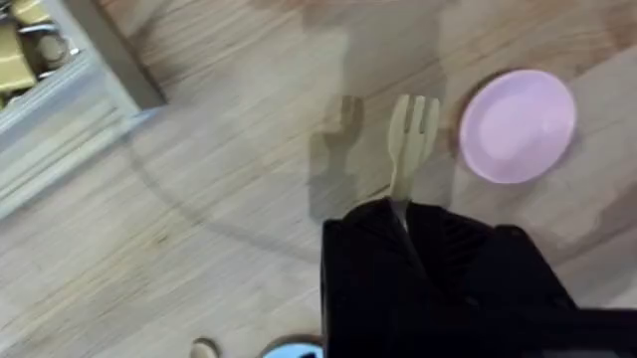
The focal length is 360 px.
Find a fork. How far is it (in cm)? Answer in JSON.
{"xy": [414, 124], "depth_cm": 19.6}
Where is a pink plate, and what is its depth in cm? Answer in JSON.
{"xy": [521, 113], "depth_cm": 25.4}
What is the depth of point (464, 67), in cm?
24.9
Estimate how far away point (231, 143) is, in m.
0.262
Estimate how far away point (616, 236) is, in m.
0.289
